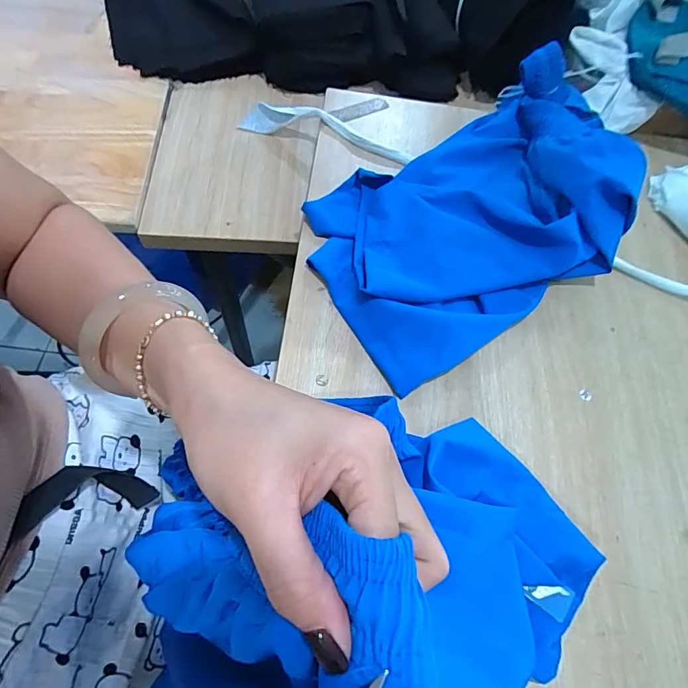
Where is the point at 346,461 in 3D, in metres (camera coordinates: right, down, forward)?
(0.001, 0.042, 0.154)

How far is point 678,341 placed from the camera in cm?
46.1

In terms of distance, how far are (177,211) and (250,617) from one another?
1.588 ft

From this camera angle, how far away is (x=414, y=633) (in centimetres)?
13.5

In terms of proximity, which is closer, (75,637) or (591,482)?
(75,637)

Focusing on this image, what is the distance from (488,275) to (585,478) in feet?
0.69

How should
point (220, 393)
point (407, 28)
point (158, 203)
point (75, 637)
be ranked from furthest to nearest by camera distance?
point (407, 28), point (158, 203), point (75, 637), point (220, 393)

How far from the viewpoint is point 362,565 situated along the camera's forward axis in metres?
0.14

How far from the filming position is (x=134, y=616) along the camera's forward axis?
33.6 centimetres

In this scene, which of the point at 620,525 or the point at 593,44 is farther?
the point at 593,44

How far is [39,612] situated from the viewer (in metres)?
0.27

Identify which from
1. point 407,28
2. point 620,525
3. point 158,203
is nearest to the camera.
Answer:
point 620,525

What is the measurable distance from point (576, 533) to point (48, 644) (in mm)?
382

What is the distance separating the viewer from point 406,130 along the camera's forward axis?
575 millimetres

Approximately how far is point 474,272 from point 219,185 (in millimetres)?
344

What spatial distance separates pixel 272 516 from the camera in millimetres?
148

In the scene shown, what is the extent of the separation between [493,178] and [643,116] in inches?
9.14

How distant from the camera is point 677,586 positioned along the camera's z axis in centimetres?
35.6

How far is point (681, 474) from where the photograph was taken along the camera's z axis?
396mm

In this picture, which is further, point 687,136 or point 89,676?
point 687,136

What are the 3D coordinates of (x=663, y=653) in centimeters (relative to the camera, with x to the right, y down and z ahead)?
(24.6, 23.8, 33.5)

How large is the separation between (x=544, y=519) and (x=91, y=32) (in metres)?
0.87

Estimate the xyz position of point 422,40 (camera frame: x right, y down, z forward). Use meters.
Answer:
(0.113, -0.436, 0.625)
